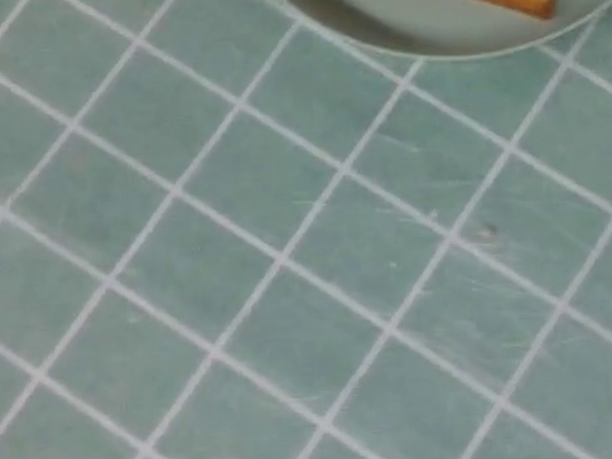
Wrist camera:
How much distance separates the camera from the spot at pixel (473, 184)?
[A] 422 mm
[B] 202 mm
A
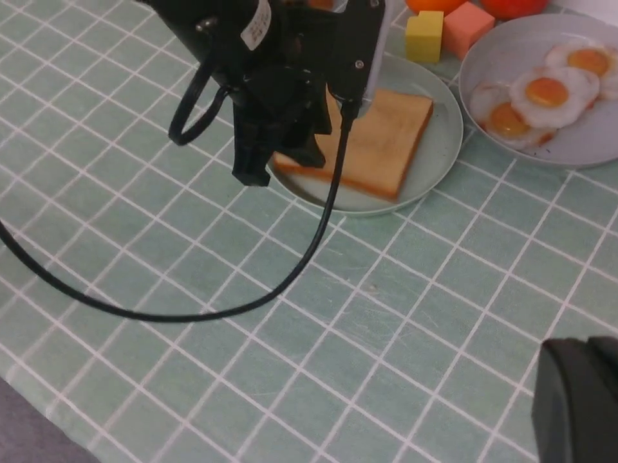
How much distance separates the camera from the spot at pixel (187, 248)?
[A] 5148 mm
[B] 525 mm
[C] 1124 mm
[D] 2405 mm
B
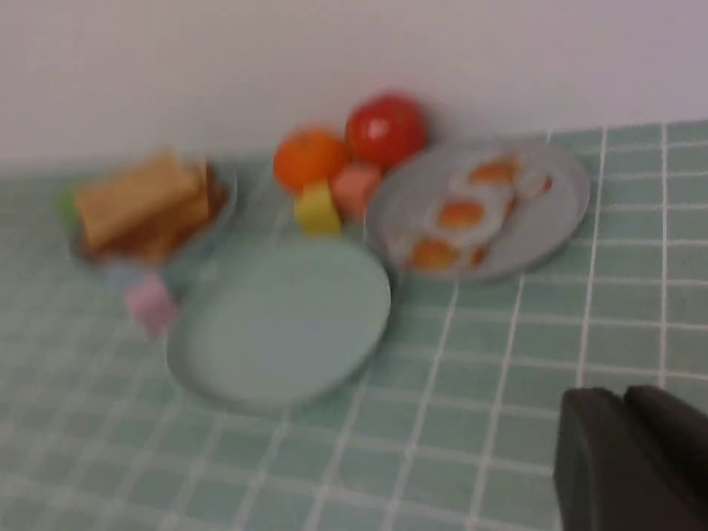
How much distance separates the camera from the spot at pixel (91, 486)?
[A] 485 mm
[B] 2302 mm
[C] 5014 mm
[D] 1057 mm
A
